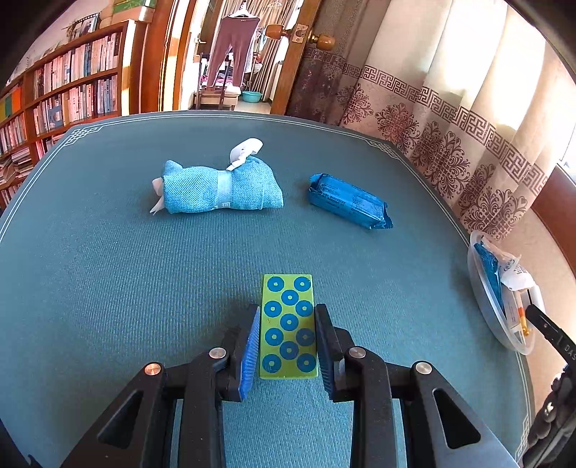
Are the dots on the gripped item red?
No, they're blue.
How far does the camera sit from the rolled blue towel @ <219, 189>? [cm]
It's roughly 17.2 cm from the lens.
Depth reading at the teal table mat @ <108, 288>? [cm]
It's roughly 12.1 cm from the lens.
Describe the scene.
A black gripper holds a small patterned item above a dark blue-green table. A light blue rolled cloth and a blue packet lie further back, and a clear container of items sits at the right edge. Bookshelves and a patterned curtain are in the background.
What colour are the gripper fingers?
Black.
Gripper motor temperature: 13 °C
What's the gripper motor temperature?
13 °C.
